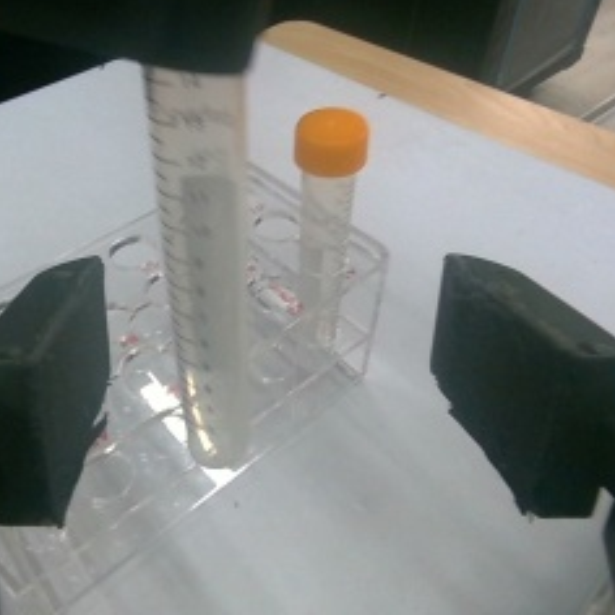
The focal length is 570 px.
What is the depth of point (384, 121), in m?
0.393
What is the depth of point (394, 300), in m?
0.277
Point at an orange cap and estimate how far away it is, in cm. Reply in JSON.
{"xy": [334, 128], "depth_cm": 15.9}
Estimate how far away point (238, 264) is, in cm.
10.1
